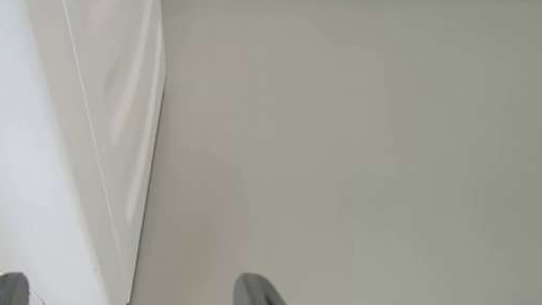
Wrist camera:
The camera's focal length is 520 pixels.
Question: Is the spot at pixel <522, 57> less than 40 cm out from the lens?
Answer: no

